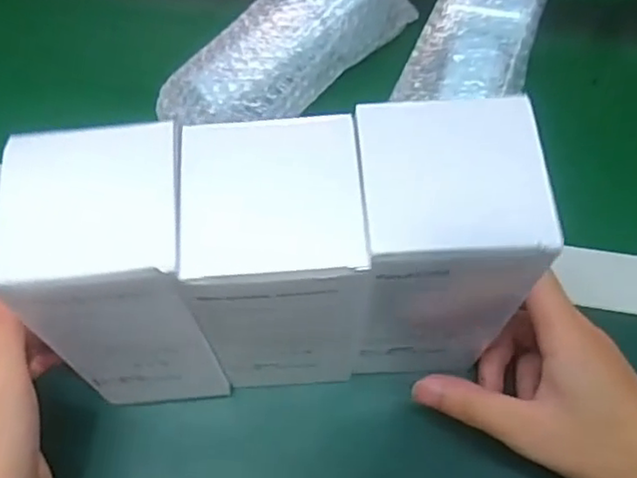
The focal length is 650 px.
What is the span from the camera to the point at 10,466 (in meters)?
0.291

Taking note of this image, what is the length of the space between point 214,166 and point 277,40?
0.679 feet

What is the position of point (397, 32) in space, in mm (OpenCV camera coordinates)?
(59, -156, 499)

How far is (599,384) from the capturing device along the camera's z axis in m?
0.322

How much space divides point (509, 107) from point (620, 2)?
48.1cm

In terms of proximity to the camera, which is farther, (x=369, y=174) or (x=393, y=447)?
(x=393, y=447)

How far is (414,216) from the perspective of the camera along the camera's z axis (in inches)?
9.90

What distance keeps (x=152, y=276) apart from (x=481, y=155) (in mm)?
136

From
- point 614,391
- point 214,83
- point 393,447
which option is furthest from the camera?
point 214,83

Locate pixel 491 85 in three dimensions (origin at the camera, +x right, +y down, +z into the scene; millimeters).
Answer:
(109, -97, 421)

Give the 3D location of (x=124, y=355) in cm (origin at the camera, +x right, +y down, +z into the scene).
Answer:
(-9.4, 5.6, 30.8)

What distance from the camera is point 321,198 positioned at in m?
0.254

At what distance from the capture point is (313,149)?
0.264m

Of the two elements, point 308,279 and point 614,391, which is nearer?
point 308,279

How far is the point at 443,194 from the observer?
0.256 metres

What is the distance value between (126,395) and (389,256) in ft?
0.643

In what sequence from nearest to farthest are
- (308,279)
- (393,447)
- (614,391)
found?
(308,279) → (614,391) → (393,447)

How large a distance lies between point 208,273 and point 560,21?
1.913ft

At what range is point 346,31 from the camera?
44.8 centimetres

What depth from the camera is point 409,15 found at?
497 mm

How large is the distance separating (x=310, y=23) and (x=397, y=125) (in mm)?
206

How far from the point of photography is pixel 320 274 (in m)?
0.245

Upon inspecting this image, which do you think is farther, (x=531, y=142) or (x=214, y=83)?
(x=214, y=83)
